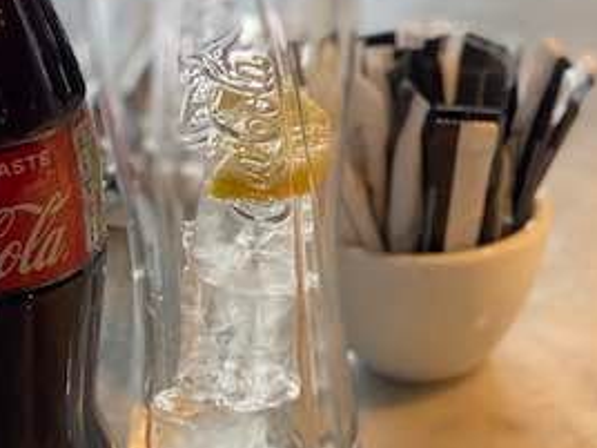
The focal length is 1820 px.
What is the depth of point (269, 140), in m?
0.577
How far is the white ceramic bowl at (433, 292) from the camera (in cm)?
65.9
